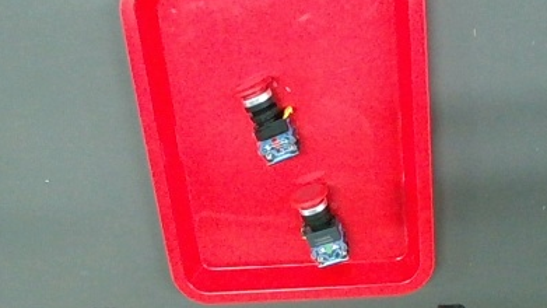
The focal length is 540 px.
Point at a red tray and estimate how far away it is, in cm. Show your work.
Location: (328, 23)
Edge pixels: (144, 135), (428, 116)
Size in pixels = √((428 - 144)² + (135 - 116)²) = 285 px
Real size ≈ 26.6 cm
Distance = focal length · real size / size in pixels = 540 · 26.6 / 285 = 50.4 cm
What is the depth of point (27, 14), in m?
0.51
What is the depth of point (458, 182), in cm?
52.9
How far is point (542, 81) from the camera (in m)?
0.50
